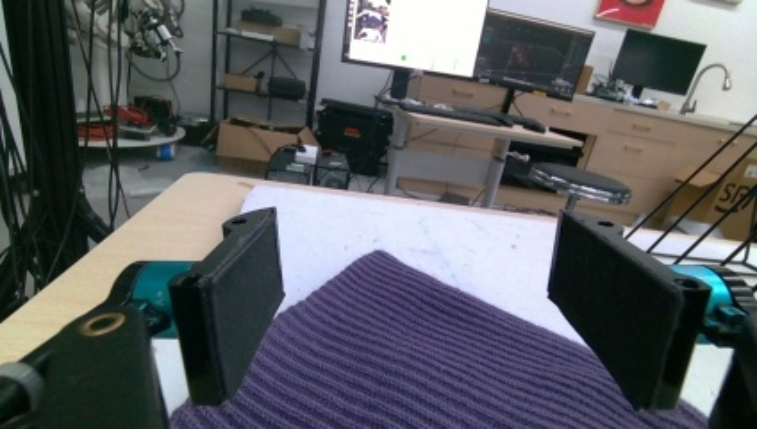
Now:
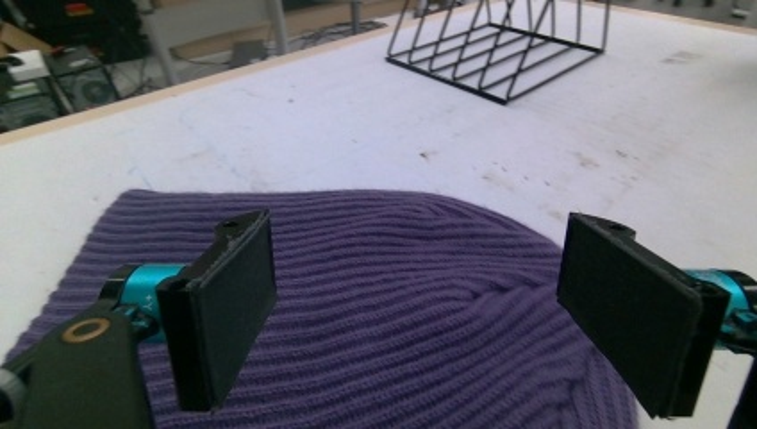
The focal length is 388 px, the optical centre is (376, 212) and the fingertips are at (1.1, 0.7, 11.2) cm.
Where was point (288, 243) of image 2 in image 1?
[501, 353]
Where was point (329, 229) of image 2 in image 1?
[544, 361]
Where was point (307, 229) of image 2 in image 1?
[522, 351]
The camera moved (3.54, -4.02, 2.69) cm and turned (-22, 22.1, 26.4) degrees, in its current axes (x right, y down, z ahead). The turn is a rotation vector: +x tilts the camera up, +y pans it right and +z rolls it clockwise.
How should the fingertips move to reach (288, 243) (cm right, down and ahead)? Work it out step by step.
Match in image 1: (501, 353)
Lens distortion: small
Corrected for the turn = (501, 353) rotated by (22, -22.1, -26.4) degrees = (360, 168)
Parallax in y = 168 − 243 = -75 px
Pixels from centre = 168 − 212 = -44 px
Depth = (focal length × move down − pixels from centre × move ahead) ÷ parallax = (388 × (-4.02) − (-44) × 2.69) ÷ (-75) = (-1559.76 − (-118.36)) ÷ (-75) = -1441.4 ÷ (-75) = 19.2 cm
Right of the camera = (x − centre x) × depth ÷ focal length = (288 − 376) × 19.2 ÷ 388 = -4.4 cm
Down from the camera = (y − centre y) × depth ÷ focal length = (243 − 212) × 19.2 ÷ 388 = 1.5 cm
From the fingertips = (right, down, depth) − fingertips = (-4.4, 1.5, 19.2) − (1.1, 0.7, 11.2) = (-5.5, 0.8, 8.0) cm
Between the fingers? no
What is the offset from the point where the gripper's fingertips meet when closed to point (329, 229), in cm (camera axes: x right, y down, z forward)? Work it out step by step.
Match in image 1: (544, 361)
Lens distortion: small
Corrected for the turn = (544, 361) rotated by (22, -22.1, -26.4) degrees = (395, 157)
Parallax in y = 157 − 229 = -72 px
Pixels from centre = 157 − 212 = -55 px
Depth = (focal length × move down − pixels from centre × move ahead) ÷ parallax = (388 × (-4.02) − (-55) × 2.69) ÷ (-72) = (-1559.76 − (-147.95)) ÷ (-72) = -1411.81 ÷ (-72) = 19.6 cm
Right of the camera = (x − centre x) × depth ÷ focal length = (329 − 376) × 19.6 ÷ 388 = -2.4 cm
Down from the camera = (y − centre y) × depth ÷ focal length = (229 − 212) × 19.6 ÷ 388 = 0.9 cm
From the fingertips = (right, down, depth) − fingertips = (-2.4, 0.9, 19.6) − (1.1, 0.7, 11.2) = (-3.5, 0.2, 8.4) cm
Between the fingers? no
